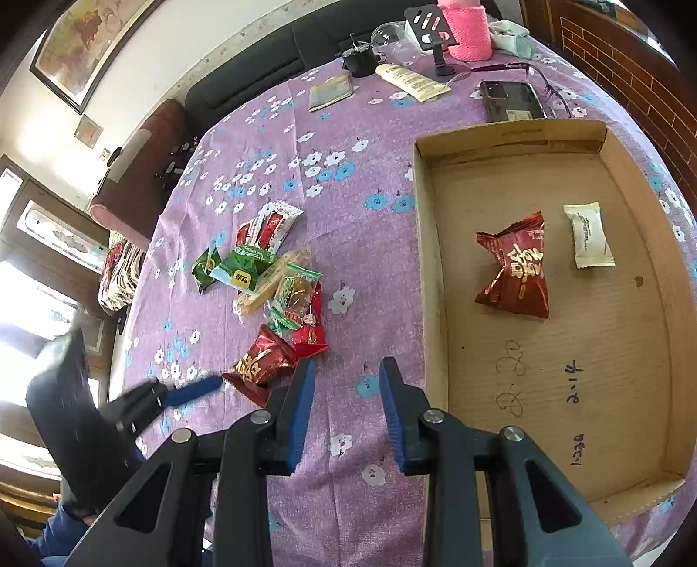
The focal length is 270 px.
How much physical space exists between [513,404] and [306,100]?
55.4 cm

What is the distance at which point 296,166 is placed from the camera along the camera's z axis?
326mm

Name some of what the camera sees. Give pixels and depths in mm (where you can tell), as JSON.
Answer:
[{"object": "pink cup", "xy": [468, 29]}, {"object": "phone", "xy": [512, 100], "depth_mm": 210}]

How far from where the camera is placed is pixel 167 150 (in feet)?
3.802

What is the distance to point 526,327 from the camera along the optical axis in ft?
0.492

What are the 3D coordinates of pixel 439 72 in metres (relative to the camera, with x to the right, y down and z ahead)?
(0.144, -0.349, 0.293)

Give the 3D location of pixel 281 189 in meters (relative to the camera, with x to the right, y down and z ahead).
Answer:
(-0.086, -0.137, 0.323)

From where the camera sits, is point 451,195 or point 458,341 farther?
point 451,195

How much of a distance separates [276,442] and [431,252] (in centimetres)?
15.3

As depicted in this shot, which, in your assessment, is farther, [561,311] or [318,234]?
[318,234]

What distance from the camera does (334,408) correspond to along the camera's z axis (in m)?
0.195

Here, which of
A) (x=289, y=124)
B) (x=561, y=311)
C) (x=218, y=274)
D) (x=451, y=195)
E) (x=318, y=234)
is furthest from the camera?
(x=289, y=124)

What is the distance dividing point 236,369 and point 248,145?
42.5 cm

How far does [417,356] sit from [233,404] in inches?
7.25

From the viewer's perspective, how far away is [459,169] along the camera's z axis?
21.2 centimetres

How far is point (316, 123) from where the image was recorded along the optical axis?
1.173 ft

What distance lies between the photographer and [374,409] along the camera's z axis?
18.3 cm

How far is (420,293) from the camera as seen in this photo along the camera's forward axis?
0.201m
